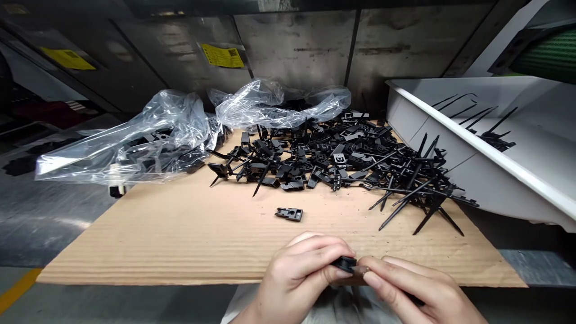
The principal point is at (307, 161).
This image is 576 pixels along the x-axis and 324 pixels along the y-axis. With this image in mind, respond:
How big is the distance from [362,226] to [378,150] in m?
0.181

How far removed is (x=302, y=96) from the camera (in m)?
0.422

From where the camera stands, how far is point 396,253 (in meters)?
0.175

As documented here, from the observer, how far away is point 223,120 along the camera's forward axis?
272 mm

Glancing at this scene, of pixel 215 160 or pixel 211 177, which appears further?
pixel 215 160

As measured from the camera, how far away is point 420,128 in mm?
284

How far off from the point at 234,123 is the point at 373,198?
12.22 inches

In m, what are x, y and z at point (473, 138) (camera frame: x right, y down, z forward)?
(0.210, -0.039, 0.181)

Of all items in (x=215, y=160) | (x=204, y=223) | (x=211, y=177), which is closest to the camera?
(x=204, y=223)

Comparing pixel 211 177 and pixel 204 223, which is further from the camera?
pixel 211 177

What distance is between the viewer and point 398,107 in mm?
356

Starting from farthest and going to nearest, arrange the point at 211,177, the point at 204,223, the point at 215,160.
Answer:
the point at 215,160
the point at 211,177
the point at 204,223

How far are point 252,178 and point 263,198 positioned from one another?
0.179 feet

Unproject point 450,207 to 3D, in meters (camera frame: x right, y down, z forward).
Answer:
(0.220, 0.093, 0.220)

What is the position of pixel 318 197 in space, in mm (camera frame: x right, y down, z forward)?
(17, 79, 236)

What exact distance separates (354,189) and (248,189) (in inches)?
7.32

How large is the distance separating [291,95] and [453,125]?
0.382 m

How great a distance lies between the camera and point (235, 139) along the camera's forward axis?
37.1 cm

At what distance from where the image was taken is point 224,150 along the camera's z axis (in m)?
0.340

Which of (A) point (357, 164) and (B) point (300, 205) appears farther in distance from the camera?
(A) point (357, 164)

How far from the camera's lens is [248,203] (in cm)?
23.3

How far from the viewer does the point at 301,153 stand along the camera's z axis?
0.242m

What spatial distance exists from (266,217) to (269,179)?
0.076 metres
